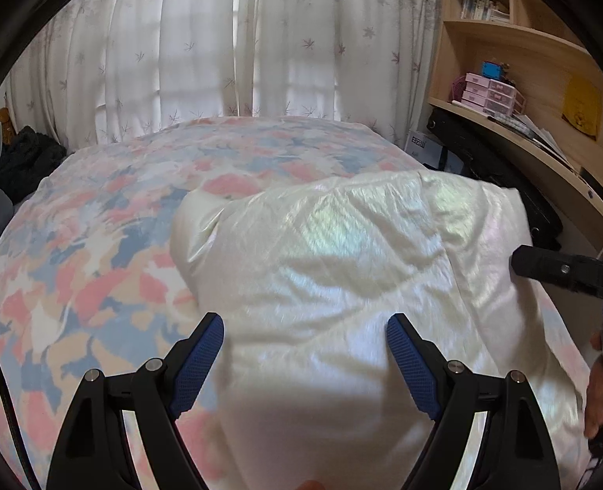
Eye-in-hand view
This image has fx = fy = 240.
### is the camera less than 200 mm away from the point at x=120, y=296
no

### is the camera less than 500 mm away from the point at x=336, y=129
no

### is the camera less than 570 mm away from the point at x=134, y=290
yes

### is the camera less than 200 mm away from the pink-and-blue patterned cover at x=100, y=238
no

